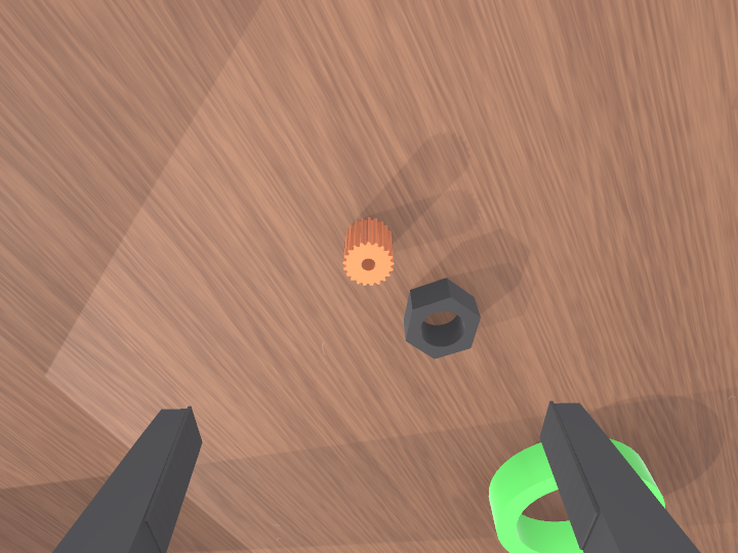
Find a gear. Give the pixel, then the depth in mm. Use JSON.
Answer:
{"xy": [368, 246], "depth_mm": 199}

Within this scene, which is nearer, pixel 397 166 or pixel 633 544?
pixel 633 544

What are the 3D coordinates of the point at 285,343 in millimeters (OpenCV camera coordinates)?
(-44, 35, 256)

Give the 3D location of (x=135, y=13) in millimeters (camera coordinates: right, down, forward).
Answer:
(-84, -95, 176)

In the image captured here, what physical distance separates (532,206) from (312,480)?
0.221 meters

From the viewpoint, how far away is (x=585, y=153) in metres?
0.202

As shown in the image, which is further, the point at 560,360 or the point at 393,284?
the point at 560,360

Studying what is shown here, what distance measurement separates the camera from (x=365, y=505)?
0.330 m

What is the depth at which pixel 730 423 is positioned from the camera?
0.286 m

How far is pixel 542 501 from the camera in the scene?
32.7 cm

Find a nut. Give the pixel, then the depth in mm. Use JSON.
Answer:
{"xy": [445, 333], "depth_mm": 243}

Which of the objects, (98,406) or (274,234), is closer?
(274,234)

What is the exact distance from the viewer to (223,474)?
31.4 cm

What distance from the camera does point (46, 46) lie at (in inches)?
7.17

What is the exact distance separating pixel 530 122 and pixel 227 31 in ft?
0.397

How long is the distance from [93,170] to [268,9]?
0.100 m

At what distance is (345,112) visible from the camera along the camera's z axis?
194 millimetres

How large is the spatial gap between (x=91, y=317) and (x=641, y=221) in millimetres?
268

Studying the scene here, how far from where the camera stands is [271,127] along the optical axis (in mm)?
197
